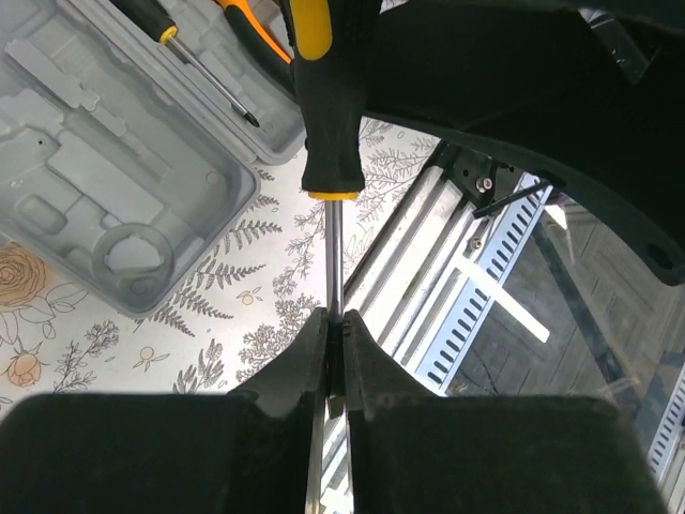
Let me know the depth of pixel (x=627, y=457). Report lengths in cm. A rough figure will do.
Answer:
3 cm
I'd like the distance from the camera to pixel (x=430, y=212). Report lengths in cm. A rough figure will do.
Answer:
36 cm
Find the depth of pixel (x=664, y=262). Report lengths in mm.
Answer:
101 mm
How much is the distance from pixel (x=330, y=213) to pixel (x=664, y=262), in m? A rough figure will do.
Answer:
0.09 m
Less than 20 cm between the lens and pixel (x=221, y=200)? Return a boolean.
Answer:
False
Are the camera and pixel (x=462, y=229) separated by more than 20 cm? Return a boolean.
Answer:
True
